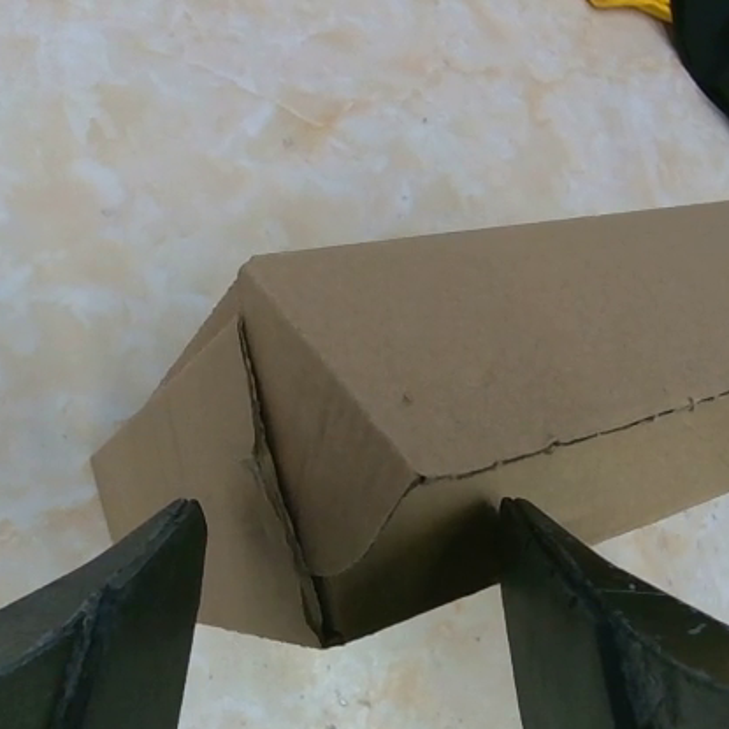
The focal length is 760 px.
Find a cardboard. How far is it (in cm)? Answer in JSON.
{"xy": [596, 368], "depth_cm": 13.4}
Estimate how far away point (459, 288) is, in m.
0.144
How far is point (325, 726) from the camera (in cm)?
30.8
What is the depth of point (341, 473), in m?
0.123
